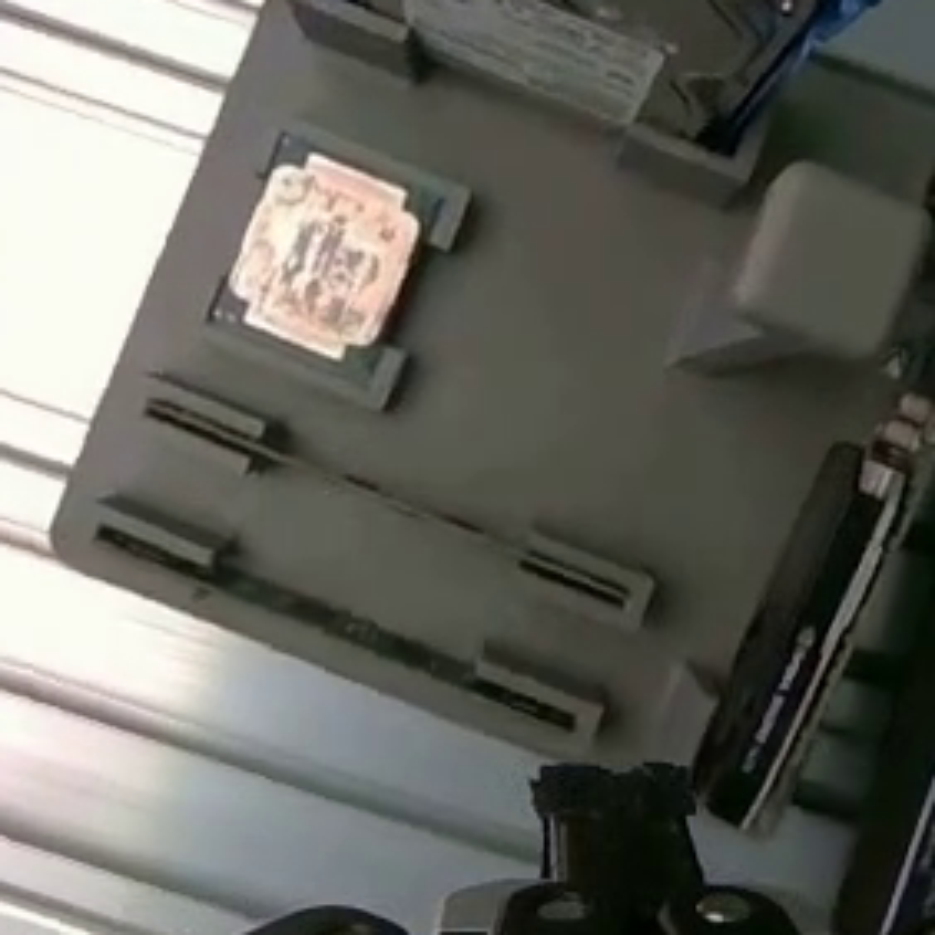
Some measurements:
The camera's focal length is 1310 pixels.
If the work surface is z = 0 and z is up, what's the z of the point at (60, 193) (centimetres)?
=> 0.0 cm
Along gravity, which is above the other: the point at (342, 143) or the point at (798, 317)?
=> the point at (798, 317)
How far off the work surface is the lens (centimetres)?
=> 37.2 cm
